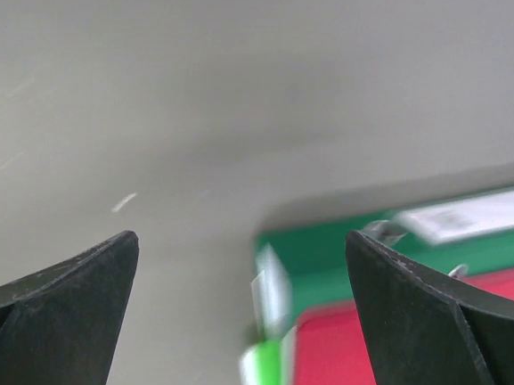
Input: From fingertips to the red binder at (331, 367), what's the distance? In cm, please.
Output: 13.7
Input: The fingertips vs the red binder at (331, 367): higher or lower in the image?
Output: higher
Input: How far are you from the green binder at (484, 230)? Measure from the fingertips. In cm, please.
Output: 17.8
